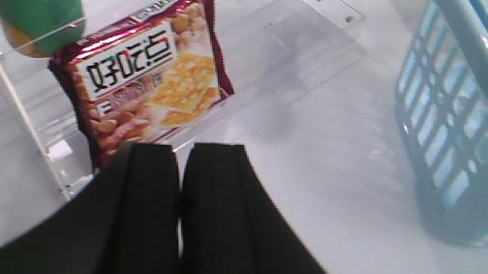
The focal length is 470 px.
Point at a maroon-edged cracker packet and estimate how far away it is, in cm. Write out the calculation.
Location: (141, 78)
Endpoints: (74, 109), (218, 44)
Apparent span = √((218 - 74)² + (109 - 44)²) = 158 px
Physical span ≈ 13.6 cm
Depth = focal length × physical span / apparent span = 470 × 13.6 / 158 = 40.5 cm
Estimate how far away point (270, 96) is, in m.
0.47
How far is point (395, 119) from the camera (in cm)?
45.3
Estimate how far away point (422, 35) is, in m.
0.38
